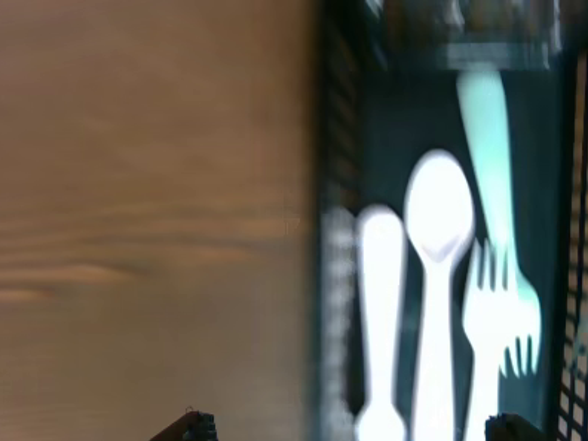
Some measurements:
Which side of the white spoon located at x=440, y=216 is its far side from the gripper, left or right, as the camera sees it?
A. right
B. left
A. right
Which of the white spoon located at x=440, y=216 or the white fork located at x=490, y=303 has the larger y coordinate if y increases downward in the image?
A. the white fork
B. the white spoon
A. the white fork
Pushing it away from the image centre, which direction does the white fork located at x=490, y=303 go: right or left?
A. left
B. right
B. right
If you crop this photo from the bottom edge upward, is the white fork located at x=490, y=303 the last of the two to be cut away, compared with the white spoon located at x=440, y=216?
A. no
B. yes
A. no
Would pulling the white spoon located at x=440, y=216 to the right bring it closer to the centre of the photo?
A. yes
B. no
B. no
